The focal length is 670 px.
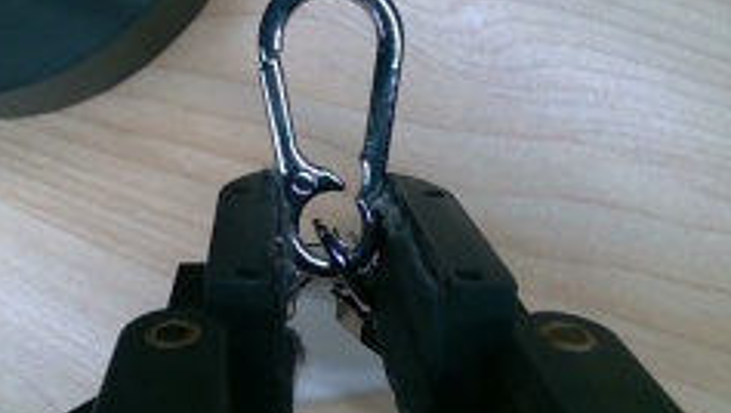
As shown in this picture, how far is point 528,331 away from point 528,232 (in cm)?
11.7

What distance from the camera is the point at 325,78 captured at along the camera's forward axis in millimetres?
189

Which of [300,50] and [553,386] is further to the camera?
[300,50]

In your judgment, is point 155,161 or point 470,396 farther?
point 155,161

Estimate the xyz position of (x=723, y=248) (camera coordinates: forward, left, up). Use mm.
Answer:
(196, -96, -11)

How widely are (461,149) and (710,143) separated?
2.67 inches

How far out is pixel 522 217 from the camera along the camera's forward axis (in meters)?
0.19

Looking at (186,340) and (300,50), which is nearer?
(186,340)

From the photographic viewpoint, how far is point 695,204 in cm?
19.6

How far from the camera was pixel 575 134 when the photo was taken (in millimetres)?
194

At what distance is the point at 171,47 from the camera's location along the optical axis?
186mm

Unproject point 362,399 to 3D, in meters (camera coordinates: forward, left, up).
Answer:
(0.186, 0.001, -0.053)

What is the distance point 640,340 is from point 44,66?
0.18m

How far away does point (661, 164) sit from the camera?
0.20 m

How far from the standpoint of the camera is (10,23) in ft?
0.59

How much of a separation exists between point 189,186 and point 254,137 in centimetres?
2.3

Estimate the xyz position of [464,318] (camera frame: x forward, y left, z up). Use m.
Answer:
(0.078, -0.011, -0.013)

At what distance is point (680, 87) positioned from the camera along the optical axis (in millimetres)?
196

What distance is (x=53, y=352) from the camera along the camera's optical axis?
0.18 meters

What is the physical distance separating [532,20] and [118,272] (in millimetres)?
136

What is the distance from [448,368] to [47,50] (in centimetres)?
15.6
